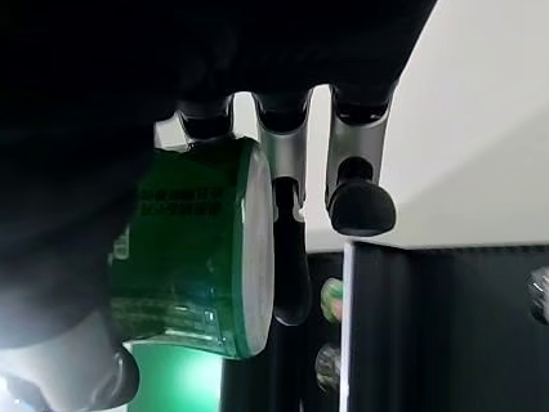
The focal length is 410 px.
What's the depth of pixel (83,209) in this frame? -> 5.9 centimetres
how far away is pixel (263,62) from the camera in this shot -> 7.9 centimetres
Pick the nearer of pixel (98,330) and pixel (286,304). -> pixel (98,330)
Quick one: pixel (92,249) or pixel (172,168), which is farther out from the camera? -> pixel (172,168)
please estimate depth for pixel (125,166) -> 6.2 centimetres
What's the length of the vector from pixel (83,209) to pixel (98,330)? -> 3.3 centimetres
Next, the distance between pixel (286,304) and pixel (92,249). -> 10.4 centimetres
